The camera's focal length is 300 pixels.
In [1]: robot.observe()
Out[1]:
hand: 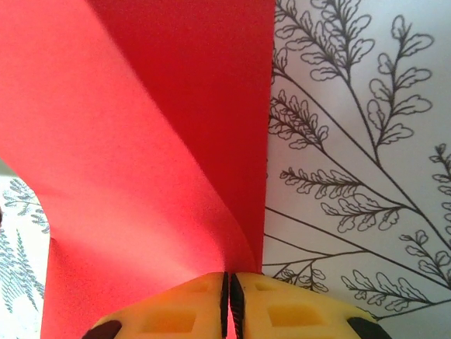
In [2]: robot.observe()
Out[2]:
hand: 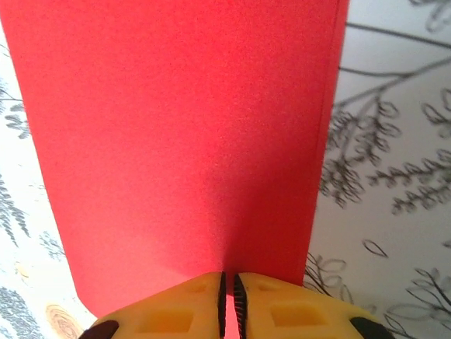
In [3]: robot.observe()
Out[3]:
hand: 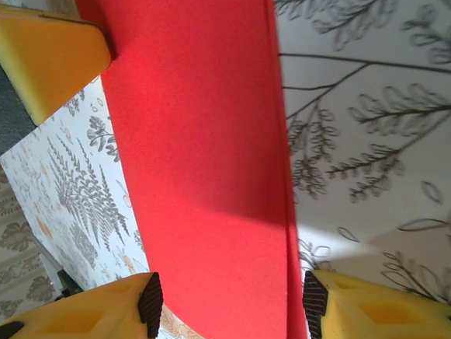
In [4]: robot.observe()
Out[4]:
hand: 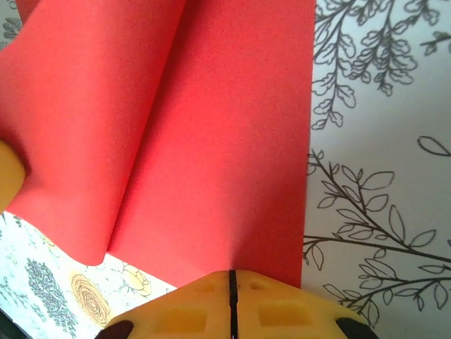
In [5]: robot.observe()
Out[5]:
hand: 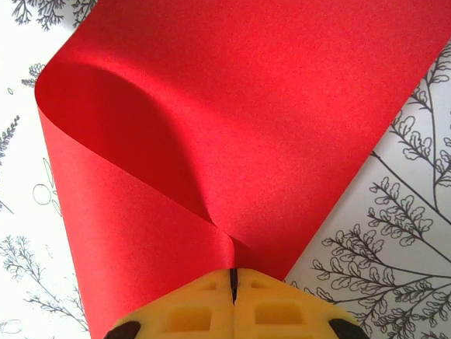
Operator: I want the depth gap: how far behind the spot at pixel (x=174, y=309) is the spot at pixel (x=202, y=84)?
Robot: The spot at pixel (x=202, y=84) sits 20 mm further back.
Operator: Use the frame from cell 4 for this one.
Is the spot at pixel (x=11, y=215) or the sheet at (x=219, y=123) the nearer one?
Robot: Should be the sheet at (x=219, y=123).
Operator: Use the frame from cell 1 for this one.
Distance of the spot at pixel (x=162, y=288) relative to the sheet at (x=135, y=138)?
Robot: Approximately 55 mm.
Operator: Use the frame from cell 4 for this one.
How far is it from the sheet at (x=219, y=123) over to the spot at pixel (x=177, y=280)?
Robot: The distance is about 65 mm.
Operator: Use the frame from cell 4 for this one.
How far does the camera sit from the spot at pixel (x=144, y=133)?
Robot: Estimated at 89 mm.
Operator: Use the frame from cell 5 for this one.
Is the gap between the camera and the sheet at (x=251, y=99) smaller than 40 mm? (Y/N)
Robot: N.
